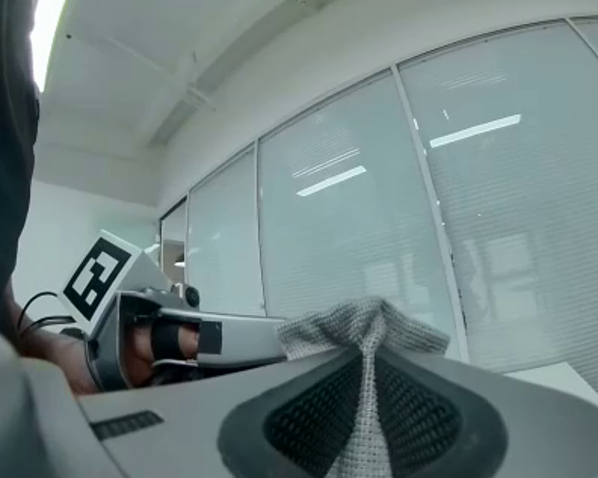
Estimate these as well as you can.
grey woven cloth (x, y): column 360, row 340
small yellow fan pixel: not found
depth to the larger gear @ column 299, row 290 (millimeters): no larger gear visible
